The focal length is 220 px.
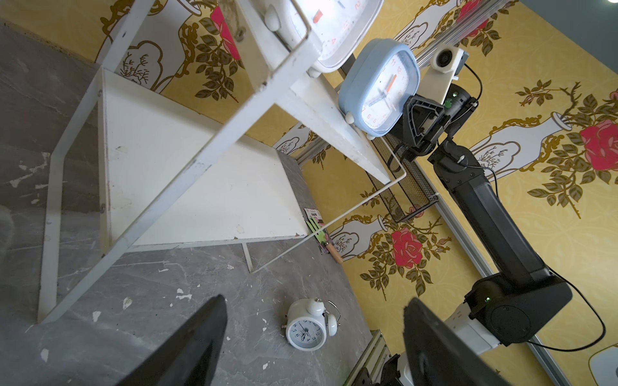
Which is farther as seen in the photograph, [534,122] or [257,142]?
[534,122]

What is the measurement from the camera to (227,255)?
431 millimetres

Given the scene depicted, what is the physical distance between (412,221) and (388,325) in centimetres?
36.0

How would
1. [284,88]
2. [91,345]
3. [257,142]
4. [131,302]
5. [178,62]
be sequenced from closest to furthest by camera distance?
[284,88] → [91,345] → [131,302] → [257,142] → [178,62]

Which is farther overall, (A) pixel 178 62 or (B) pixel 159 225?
(A) pixel 178 62

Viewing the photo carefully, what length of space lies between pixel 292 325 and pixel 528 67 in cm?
100.8

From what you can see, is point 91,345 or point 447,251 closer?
point 91,345

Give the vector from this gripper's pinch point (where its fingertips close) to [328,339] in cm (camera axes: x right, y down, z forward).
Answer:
(4.4, 30.9, 44.5)

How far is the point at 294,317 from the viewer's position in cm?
42.4

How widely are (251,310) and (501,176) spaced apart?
2.674 feet

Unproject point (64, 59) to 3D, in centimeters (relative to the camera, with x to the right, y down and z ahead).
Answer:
(-43.3, -21.1, 37.8)

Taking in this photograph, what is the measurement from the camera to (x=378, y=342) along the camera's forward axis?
28.81 inches

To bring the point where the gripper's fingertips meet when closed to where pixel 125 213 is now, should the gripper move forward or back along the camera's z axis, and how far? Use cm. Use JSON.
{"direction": "forward", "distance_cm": 8.2}

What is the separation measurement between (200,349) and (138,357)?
278mm

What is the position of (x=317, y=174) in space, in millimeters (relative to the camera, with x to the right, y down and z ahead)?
(31, -55, 1019)

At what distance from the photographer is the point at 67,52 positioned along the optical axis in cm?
39.2

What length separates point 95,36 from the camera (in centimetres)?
41.4

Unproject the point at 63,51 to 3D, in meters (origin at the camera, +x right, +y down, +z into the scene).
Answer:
(-0.445, -0.227, 0.386)

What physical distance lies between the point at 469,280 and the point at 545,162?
404 mm

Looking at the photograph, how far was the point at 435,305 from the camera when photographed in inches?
28.18

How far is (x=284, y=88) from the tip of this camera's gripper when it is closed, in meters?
0.096

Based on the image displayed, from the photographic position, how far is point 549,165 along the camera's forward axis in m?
0.638

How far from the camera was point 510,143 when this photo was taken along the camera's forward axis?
0.691 m

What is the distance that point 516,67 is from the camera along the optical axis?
0.715 meters

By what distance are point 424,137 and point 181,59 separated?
1.810ft

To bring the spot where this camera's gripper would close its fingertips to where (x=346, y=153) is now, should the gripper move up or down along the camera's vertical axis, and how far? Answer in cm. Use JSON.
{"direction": "up", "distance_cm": 7.9}

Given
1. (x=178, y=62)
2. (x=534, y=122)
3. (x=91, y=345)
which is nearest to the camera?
(x=91, y=345)
